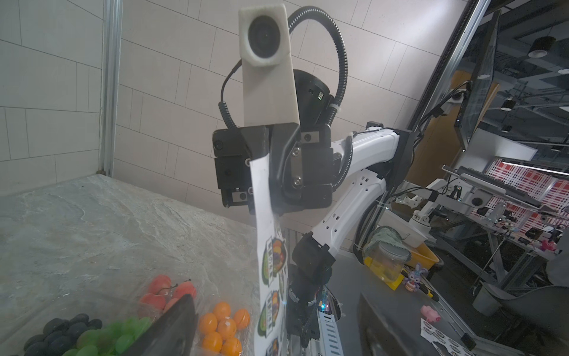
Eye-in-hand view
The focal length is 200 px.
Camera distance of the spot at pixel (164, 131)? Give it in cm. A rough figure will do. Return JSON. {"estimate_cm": 70}
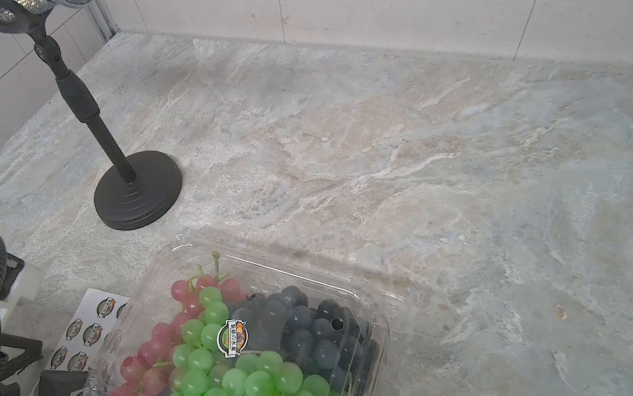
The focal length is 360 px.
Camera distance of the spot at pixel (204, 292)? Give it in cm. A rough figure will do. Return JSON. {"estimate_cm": 28}
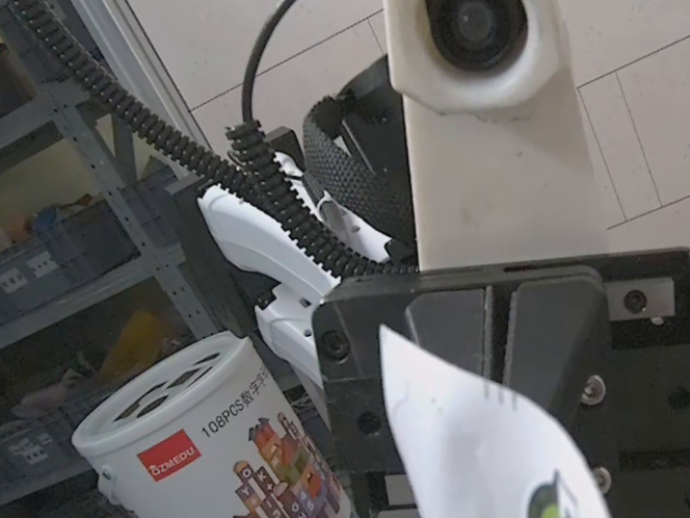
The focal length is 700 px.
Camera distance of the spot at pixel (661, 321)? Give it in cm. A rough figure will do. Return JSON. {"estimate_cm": 16}
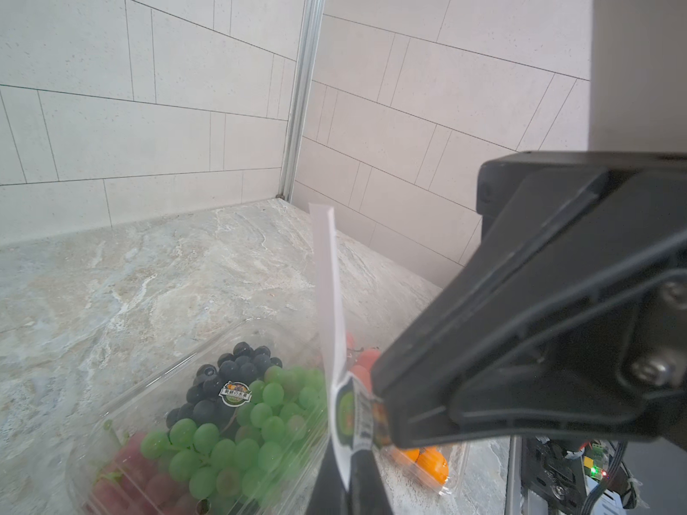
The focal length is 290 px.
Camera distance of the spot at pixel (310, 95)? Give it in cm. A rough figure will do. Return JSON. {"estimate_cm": 76}
